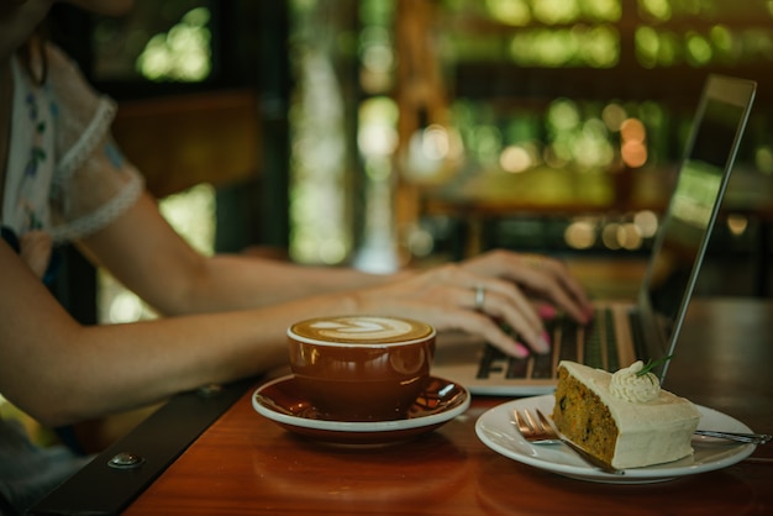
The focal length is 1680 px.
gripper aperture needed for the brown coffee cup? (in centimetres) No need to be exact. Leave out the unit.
10

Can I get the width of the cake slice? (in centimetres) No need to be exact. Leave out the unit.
7

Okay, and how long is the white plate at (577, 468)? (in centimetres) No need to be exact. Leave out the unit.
18

